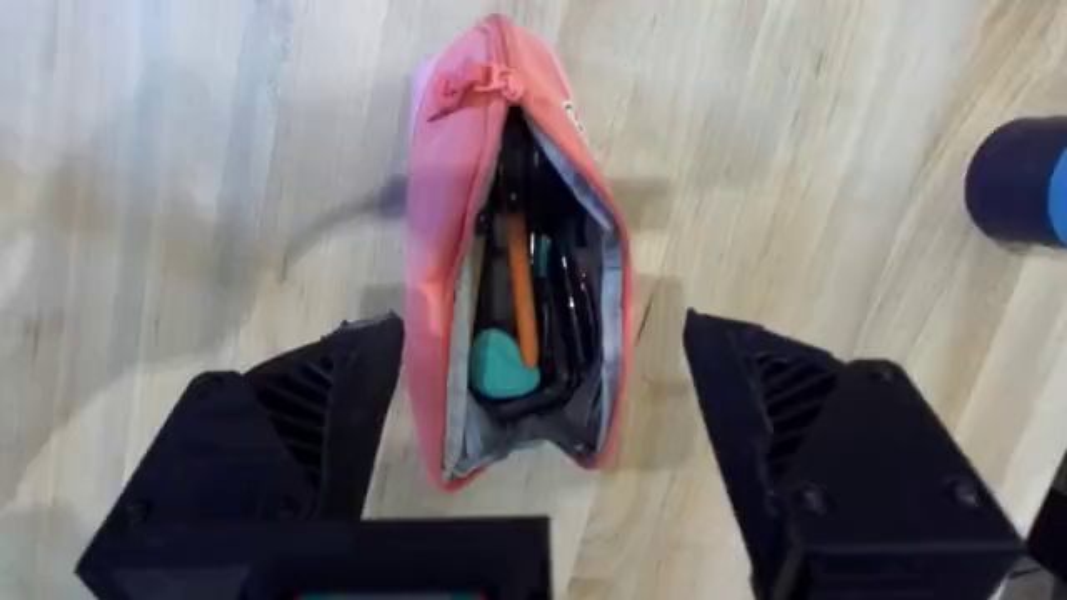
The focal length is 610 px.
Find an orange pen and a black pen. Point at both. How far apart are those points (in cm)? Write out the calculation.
Orange pen: at (520, 285), depth ~ 31.7 cm
Black pen: at (569, 300), depth ~ 33.1 cm
Difference in the image plane ~ 2.7 cm
Depth difference = 33.1 - 31.7 = 1.4 cm
Straight-line distance = sqrt(difference in the image plane**2 + depth difference**2) = sqrt(2.7**2 + 1.4**2) = 3.0 cm
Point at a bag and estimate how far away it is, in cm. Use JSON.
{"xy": [445, 250], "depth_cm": 26.6}
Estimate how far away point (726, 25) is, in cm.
33.7
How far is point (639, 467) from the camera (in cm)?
39.1
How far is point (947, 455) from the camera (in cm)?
11.7
